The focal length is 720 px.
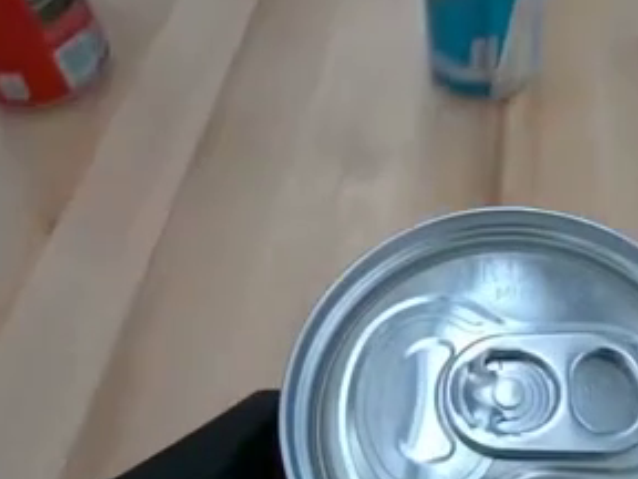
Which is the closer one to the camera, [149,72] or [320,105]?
[320,105]

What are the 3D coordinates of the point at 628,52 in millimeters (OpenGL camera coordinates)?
(153, 93, -341)

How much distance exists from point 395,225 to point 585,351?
8.48 inches

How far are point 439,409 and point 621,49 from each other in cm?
31.5

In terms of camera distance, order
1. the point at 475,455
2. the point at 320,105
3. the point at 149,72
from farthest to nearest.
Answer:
the point at 149,72, the point at 320,105, the point at 475,455

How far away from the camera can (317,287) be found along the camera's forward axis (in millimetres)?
283

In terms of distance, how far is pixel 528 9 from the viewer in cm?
29.9

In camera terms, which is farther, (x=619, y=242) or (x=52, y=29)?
(x=52, y=29)

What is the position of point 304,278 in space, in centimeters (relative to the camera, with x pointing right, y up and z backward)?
(-0.5, -1.6, -28.7)

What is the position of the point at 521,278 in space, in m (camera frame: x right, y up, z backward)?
(0.026, -0.005, -0.090)

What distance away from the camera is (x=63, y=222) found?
325mm

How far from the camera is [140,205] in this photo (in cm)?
32.5

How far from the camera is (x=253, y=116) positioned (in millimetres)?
349

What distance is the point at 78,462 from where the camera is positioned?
254 millimetres

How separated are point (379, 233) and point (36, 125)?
7.01 inches

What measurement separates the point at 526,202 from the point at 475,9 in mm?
82

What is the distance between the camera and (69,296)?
0.300 m

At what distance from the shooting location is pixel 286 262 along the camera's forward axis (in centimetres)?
29.3

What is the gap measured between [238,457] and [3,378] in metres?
0.225

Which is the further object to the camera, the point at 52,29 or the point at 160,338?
the point at 52,29

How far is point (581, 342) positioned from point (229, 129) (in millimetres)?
280

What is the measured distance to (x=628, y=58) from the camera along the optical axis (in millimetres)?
337

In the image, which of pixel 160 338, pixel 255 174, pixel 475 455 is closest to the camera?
pixel 475 455
